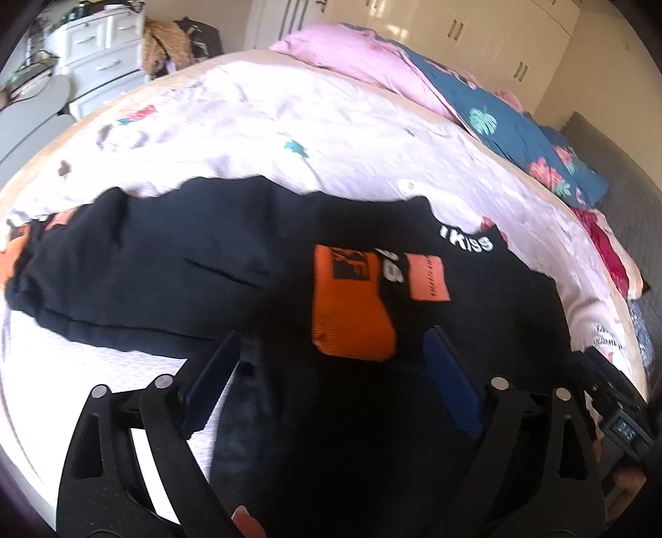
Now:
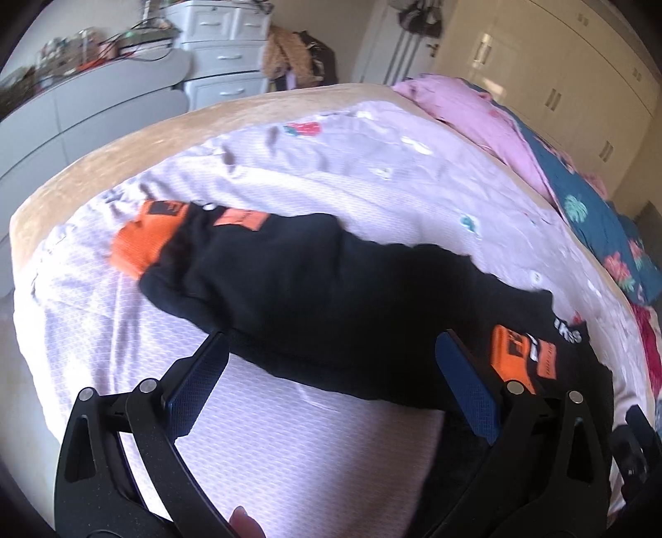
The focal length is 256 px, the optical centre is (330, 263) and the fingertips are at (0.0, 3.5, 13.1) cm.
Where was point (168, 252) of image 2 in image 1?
[18, 266]
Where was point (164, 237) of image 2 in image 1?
[16, 255]
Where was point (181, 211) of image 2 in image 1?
[26, 230]
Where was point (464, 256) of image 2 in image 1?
[250, 178]
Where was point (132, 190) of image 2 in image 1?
[3, 227]
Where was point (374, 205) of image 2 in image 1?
[180, 162]
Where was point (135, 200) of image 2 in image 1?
[5, 234]
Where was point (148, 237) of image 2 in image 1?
[8, 259]
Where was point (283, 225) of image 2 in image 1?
[82, 211]
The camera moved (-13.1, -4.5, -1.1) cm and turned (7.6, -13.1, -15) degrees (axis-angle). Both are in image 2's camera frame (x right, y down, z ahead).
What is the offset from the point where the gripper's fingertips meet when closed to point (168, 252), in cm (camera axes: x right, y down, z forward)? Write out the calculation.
In image 1: (18, 266)
Lens distortion: too large to triangulate
Depth ≈ 16.5 cm
Right of the camera ≈ -12.2 cm
Down from the camera ≈ -0.8 cm
From the fingertips = (right, down, depth) - fingertips = (-12.2, -0.8, 16.5) - (0.0, 3.5, 13.1) = (-12.2, -4.3, 3.4) cm
Between the fingers? no
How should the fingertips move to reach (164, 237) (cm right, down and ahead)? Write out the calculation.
In image 1: (16, 255)
Lens distortion: too large to triangulate
Depth ≈ 17.4 cm
Right of the camera ≈ -13.4 cm
Down from the camera ≈ -2.1 cm
From the fingertips = (right, down, depth) - fingertips = (-13.4, -2.1, 17.4) - (0.0, 3.5, 13.1) = (-13.4, -5.6, 4.3) cm
Between the fingers? no
